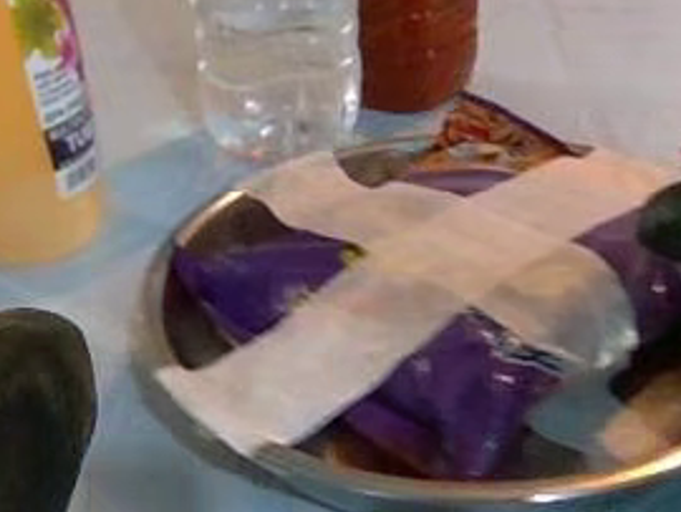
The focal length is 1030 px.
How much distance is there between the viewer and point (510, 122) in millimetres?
328

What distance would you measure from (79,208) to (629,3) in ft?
1.147

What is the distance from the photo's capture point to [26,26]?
0.308 m

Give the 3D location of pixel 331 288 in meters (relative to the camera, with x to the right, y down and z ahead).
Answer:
(-0.002, 0.008, 0.255)

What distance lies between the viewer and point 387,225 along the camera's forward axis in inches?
11.23

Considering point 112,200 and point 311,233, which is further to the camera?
point 112,200

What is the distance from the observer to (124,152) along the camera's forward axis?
422 mm

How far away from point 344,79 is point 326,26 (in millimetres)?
26

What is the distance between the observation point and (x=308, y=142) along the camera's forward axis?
1.328 feet

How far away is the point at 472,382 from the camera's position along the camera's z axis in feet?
0.747

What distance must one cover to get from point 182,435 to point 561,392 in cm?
9.9

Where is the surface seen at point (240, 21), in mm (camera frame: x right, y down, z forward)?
(-37, -87, 380)

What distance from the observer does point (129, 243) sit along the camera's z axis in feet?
1.166

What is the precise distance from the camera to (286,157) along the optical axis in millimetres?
404

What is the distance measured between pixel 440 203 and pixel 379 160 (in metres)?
0.037

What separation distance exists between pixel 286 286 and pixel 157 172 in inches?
6.31

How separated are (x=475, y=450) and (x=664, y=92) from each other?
0.912 feet

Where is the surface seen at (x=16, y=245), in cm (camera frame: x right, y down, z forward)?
(-10.8, -0.3, 33.8)

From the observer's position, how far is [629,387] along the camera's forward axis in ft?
0.859
